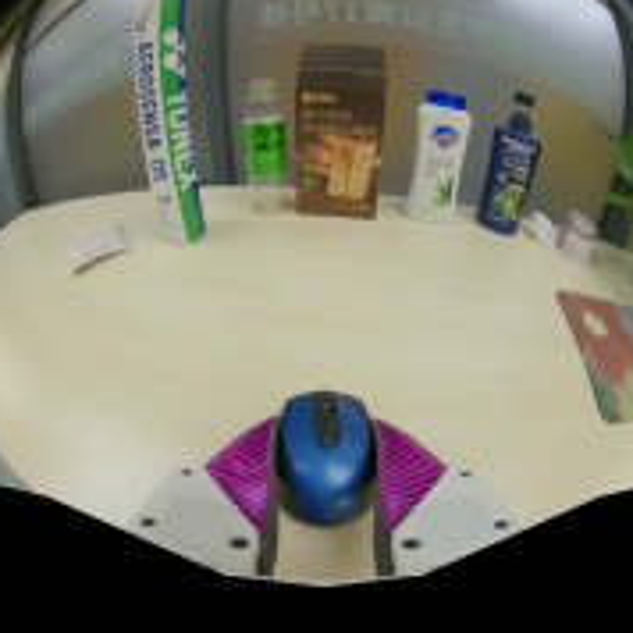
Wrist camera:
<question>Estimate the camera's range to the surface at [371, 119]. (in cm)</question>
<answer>33.3 cm</answer>
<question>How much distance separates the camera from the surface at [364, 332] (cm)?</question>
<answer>28.0 cm</answer>
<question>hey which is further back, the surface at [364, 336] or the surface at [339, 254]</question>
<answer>the surface at [339, 254]</answer>
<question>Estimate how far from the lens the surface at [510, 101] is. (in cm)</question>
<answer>40.1 cm</answer>
